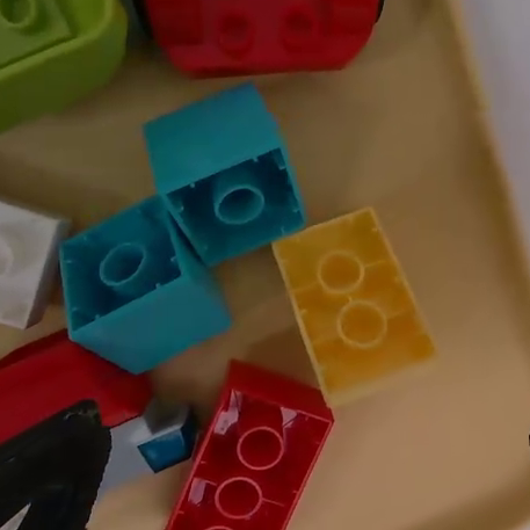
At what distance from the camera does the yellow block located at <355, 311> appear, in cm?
The camera is 12.5 centimetres from the yellow block located at <355, 311>.
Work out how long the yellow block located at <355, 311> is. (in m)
It's 0.048 metres long.
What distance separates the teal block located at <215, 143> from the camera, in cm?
11.1 centimetres, roughly.
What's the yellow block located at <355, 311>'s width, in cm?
I'd say 3.2 centimetres.
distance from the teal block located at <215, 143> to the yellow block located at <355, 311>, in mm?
Estimated: 57 millimetres.
